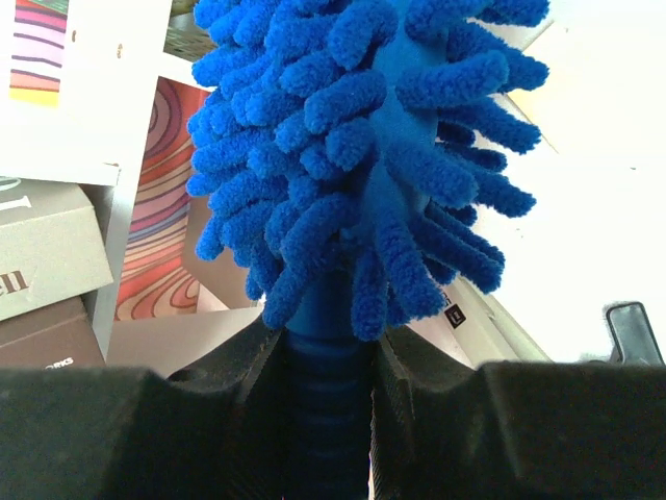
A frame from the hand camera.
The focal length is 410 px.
What is the distance between the camera and point (489, 220)? In inches, please. Digits only.
12.7

Would you say point (111, 261) sits under 4 in away from the camera?
no

Tell me how far into the scene point (283, 181) sits, measured from the camera. In inches, please. Digits only.
3.8

